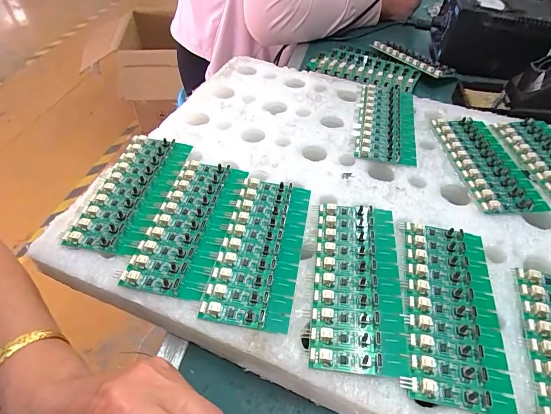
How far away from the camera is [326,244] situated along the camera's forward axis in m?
0.289

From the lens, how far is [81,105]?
192.5cm

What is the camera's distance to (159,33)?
161.2cm

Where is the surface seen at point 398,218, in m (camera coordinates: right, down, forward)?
(0.107, 0.010, 0.317)

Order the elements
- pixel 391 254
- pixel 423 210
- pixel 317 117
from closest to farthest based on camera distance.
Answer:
pixel 391 254 < pixel 423 210 < pixel 317 117

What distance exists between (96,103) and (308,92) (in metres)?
1.789

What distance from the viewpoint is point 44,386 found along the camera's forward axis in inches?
8.61

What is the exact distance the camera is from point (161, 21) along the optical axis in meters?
1.581

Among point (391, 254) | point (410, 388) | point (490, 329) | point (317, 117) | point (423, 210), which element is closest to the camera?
point (410, 388)

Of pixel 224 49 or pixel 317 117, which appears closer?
pixel 317 117

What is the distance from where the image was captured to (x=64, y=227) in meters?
0.301

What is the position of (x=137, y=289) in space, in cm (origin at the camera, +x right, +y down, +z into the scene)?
(-10.0, 6.0, 26.5)

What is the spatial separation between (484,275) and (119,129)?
1926 millimetres

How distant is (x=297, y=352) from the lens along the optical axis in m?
0.237

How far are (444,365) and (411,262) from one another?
0.076 metres

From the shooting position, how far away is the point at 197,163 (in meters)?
0.353

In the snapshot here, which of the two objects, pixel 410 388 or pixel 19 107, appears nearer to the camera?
pixel 410 388

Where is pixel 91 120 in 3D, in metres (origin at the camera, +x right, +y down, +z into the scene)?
(-0.967, -0.451, 1.923)

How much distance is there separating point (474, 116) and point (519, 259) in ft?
0.650

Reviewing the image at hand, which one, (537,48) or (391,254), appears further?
(537,48)

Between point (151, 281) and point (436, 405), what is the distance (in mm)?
205

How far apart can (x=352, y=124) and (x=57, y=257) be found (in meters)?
0.314

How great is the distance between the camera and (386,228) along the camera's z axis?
0.303 m
